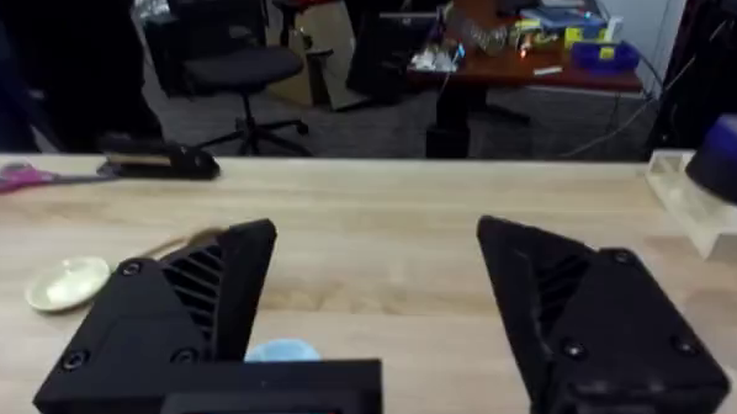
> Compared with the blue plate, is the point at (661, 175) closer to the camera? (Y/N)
N
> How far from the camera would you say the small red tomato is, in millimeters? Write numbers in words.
Small red tomato not found
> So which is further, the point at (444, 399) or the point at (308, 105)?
The point at (308, 105)
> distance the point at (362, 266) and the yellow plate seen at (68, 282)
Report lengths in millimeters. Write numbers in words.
Three hundred twenty-eight millimetres
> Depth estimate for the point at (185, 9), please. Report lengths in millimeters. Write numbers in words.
Two thousand one hundred seventy-four millimetres
